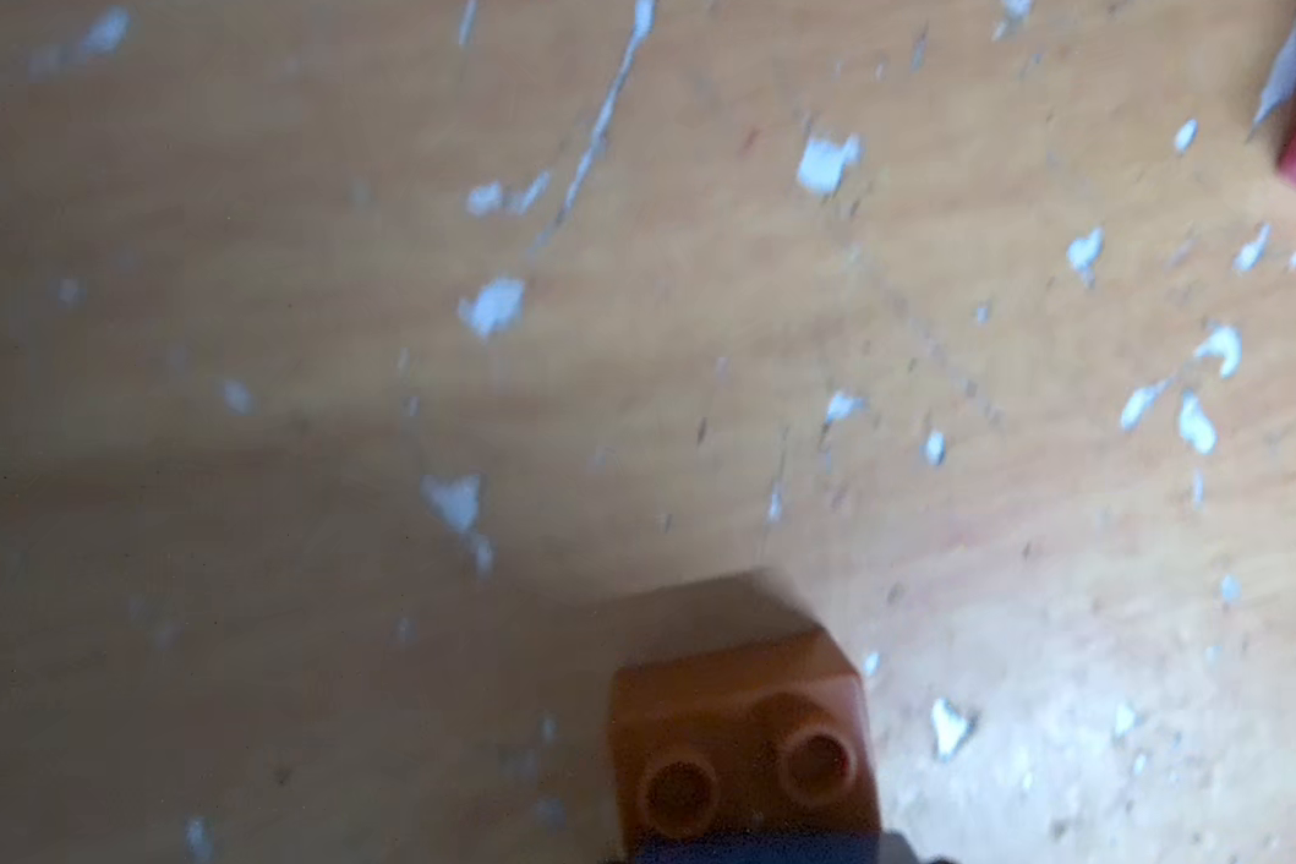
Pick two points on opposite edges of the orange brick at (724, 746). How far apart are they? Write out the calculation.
Real span ≈ 3.0 cm
Edge pixels: (610, 761), (865, 728)
Span in pixels = √((865 − 610)² + (761 − 728)²) = 257 px
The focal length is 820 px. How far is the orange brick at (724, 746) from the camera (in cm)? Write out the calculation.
Depth = focal length × real span / span in pixels = 820 × 3.0 / 257 = 9.6 cm
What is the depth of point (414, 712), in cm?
11.2
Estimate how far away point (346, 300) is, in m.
0.11
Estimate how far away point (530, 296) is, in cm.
11.1
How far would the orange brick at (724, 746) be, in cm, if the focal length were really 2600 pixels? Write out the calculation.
Depth = focal length × real span / span in pixels = 2600 × 3.0 / 257 = 30.4 cm
